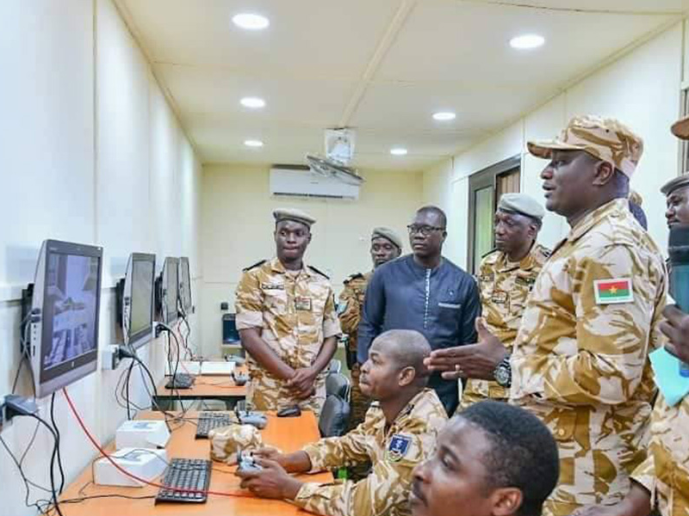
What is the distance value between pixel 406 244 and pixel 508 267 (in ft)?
17.9

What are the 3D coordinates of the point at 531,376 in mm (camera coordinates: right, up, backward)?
(471, -297, -1543)

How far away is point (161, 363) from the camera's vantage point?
13.6 ft

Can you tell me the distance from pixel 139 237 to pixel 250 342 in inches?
32.5

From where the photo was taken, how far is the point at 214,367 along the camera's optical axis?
14.4 feet

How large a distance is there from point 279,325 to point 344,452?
1364 millimetres

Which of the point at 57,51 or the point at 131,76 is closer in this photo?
the point at 57,51

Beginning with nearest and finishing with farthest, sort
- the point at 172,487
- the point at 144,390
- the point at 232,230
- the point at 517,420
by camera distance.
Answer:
the point at 517,420
the point at 172,487
the point at 144,390
the point at 232,230

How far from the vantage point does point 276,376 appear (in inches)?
127

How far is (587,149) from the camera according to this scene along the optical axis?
1.62 m

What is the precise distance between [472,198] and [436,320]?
10.5ft

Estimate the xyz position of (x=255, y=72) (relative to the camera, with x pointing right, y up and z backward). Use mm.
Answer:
(-542, 1136, -3848)

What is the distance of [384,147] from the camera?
21.1 feet

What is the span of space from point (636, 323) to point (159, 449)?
159 cm

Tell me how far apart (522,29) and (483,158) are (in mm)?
2781

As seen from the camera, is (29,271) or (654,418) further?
(29,271)

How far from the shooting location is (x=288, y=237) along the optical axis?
3.43 metres

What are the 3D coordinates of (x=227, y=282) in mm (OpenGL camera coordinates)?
(-1453, -307, -7886)

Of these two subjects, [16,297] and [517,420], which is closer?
[517,420]

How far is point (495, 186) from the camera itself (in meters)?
5.40

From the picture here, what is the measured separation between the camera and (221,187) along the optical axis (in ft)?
25.9

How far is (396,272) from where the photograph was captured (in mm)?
3233

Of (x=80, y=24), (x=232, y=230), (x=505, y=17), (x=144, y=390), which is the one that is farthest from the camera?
(x=232, y=230)
